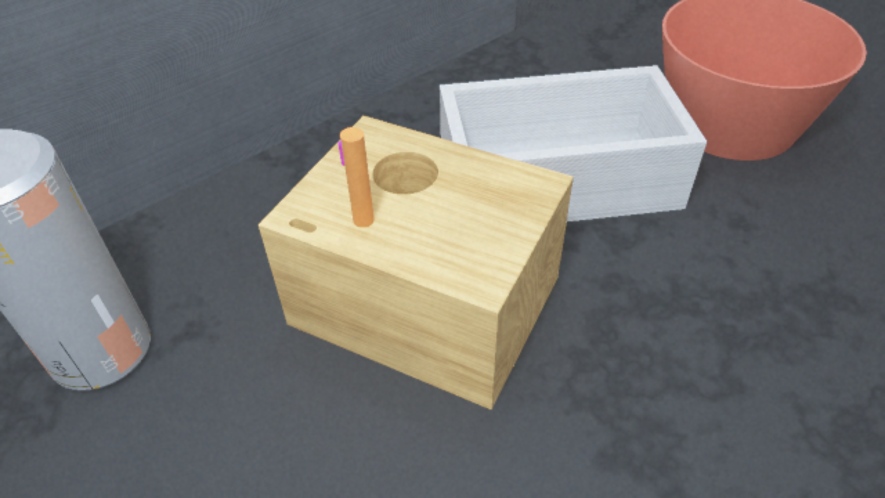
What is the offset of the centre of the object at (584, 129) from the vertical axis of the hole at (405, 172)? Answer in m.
Around 0.130 metres.
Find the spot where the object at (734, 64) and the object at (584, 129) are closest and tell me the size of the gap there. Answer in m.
Around 0.008 metres.
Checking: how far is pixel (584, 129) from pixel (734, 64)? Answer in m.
Around 0.145 metres.
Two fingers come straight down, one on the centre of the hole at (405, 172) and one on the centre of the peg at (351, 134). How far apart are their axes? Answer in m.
Around 0.040 metres.
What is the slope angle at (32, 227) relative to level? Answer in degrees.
Around 90 degrees.
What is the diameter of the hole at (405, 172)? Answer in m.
Around 0.034 metres.
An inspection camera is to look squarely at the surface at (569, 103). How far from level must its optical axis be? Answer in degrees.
Around 0 degrees.
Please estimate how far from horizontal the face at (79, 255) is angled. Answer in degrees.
Around 90 degrees.
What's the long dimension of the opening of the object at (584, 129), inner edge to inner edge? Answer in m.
Around 0.134 metres.
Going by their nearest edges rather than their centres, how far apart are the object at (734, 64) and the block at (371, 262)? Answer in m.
Around 0.147 metres.
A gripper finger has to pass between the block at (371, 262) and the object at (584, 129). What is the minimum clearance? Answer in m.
Around 0.009 metres.
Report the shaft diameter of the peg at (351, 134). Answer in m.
Around 0.010 metres.
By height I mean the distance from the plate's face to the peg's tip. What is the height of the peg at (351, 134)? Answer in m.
Around 0.051 metres.
